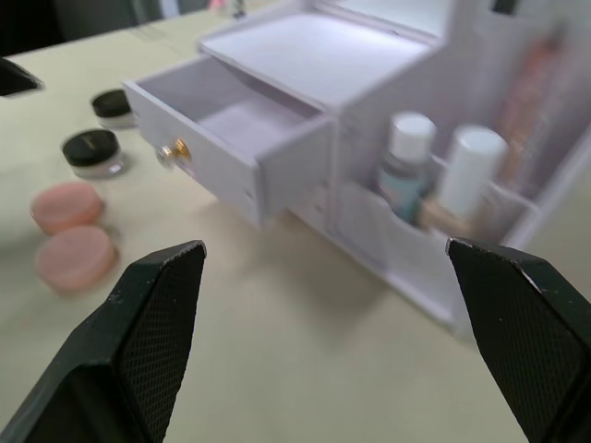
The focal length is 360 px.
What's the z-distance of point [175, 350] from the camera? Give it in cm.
Approximately 7.7 centimetres.
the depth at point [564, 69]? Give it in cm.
The camera is 22.9 centimetres from point [564, 69].
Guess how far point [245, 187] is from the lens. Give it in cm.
Its depth is about 19.8 centimetres.
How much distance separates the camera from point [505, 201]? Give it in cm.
That's 20.4 centimetres.
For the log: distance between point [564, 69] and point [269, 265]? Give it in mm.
I'd say 238 millimetres.
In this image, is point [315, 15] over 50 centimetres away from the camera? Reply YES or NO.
NO
